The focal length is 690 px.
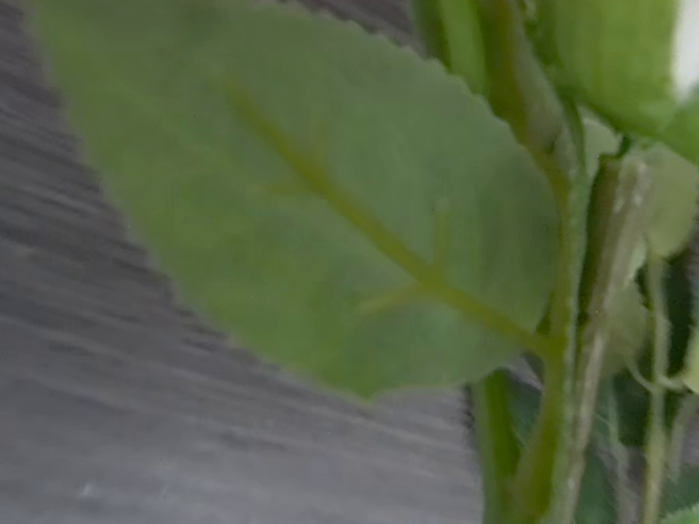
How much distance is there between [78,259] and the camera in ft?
0.452

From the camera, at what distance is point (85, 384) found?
13.9cm

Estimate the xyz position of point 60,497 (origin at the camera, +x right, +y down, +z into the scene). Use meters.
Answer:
(-0.050, 0.040, 0.139)

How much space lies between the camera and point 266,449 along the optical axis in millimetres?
148

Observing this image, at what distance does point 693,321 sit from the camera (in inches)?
5.47

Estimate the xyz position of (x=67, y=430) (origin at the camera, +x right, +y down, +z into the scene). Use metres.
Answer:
(-0.049, 0.029, 0.138)

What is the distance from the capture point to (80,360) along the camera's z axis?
0.455ft

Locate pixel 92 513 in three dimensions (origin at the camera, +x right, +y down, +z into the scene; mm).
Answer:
(-46, 44, 140)

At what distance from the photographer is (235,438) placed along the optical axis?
14.6 centimetres

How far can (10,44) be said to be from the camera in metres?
0.134

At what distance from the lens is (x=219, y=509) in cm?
14.6

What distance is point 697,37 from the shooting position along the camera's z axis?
5.7cm
